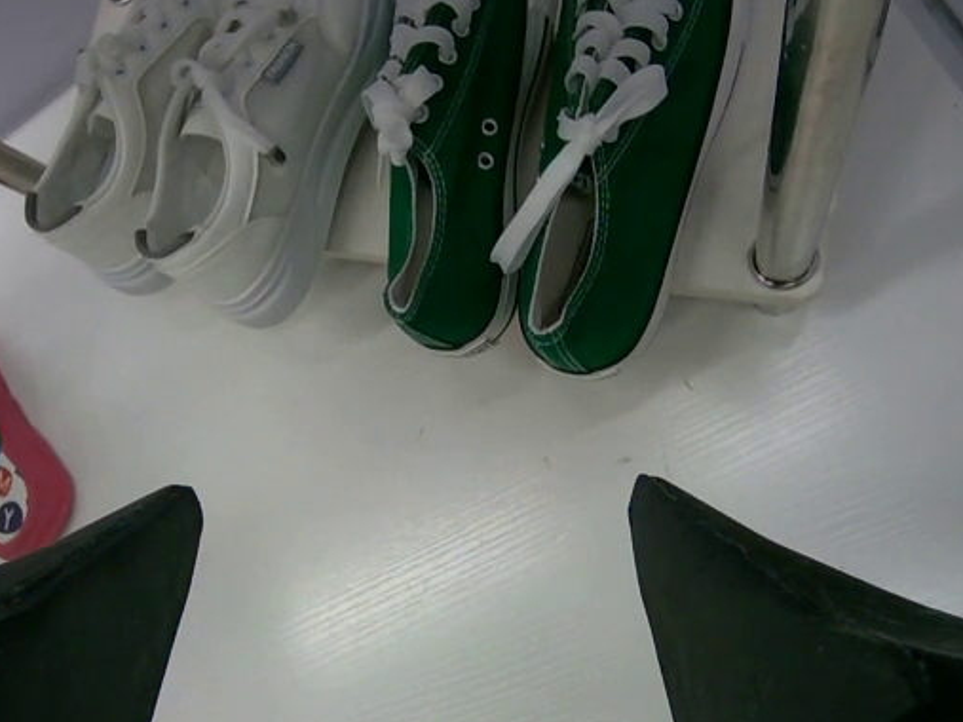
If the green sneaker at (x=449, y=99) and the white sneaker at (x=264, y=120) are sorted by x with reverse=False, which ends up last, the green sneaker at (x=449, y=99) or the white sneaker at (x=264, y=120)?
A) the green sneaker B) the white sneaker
A

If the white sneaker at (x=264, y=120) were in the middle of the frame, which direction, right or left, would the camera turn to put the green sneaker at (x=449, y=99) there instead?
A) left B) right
B

